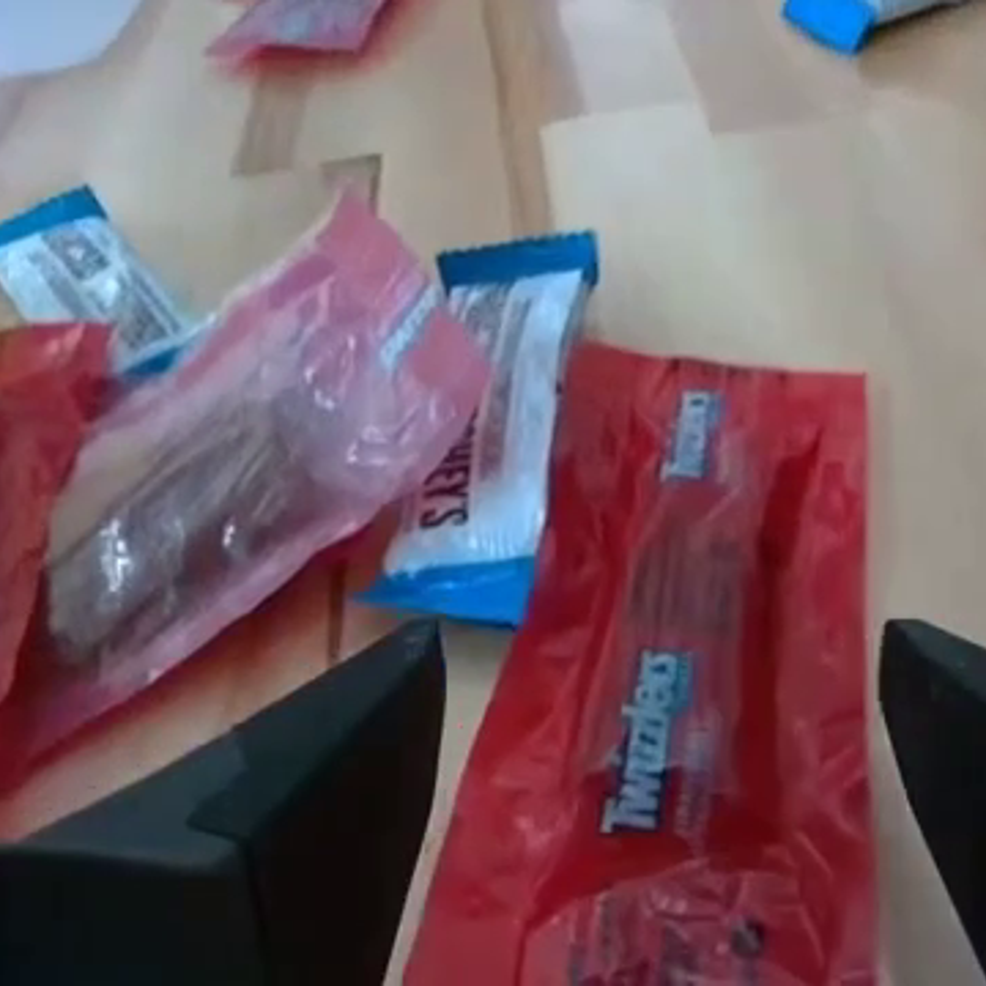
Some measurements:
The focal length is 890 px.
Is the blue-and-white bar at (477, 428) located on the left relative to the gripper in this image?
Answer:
yes
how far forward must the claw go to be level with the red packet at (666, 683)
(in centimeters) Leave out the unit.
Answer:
1.2
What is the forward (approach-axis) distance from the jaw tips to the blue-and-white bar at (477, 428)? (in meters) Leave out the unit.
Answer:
0.046
